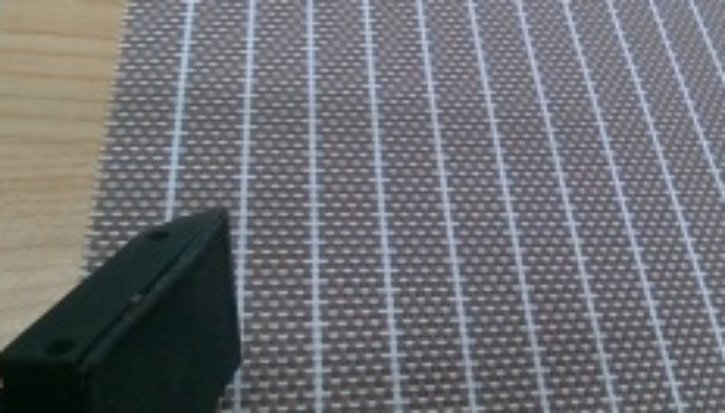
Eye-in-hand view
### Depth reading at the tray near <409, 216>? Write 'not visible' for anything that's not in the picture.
not visible

### Find the distance between the placemat near <495, 145> and the camera. Write 'not visible' for anything that's not in the picture.
14.1cm.

### Need depth of pixel <460, 76> from the camera.
15.0cm.

